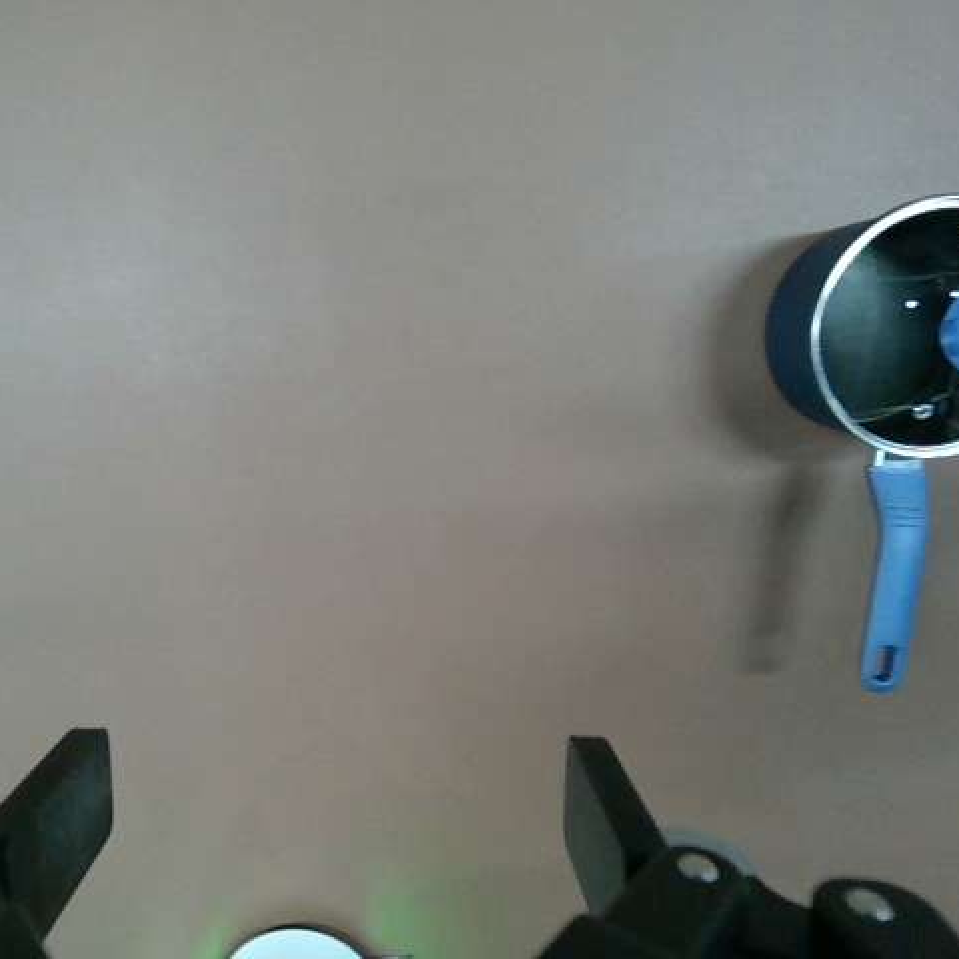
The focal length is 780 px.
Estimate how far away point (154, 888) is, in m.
0.690
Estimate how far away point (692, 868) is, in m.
0.104
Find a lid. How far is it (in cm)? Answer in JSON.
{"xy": [916, 354], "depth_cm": 54.8}
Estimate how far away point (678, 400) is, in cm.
60.7
